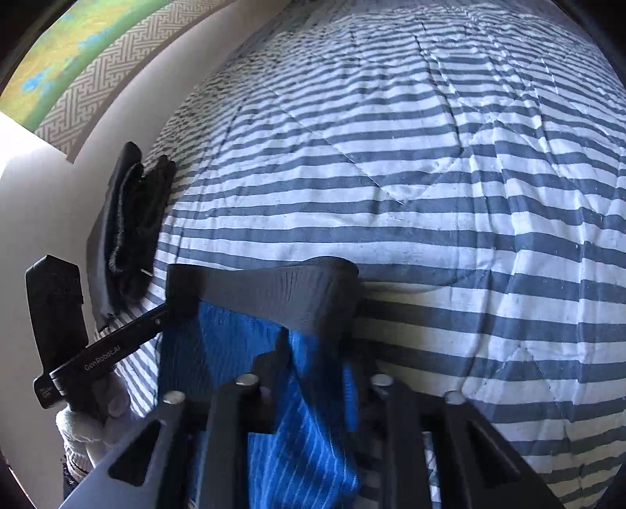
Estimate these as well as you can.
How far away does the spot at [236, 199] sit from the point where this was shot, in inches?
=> 8 in
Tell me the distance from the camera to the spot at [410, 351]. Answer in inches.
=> 4 in
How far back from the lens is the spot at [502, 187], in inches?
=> 4 in
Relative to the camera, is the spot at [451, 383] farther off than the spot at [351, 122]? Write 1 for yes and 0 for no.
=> 0
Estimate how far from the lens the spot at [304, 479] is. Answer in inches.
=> 4 in
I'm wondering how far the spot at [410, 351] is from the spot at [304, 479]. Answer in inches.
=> 3 in
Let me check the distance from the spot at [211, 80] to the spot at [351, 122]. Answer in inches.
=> 24 in
